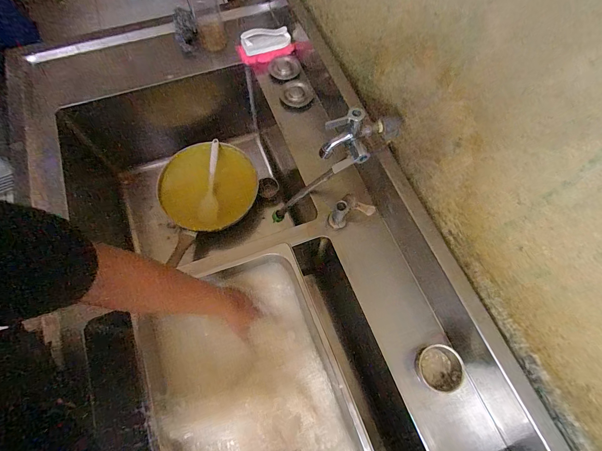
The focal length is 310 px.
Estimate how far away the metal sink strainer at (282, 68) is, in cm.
82.0
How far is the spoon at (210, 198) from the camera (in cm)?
96.9
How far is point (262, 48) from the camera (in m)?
0.78
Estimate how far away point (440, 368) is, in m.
0.51
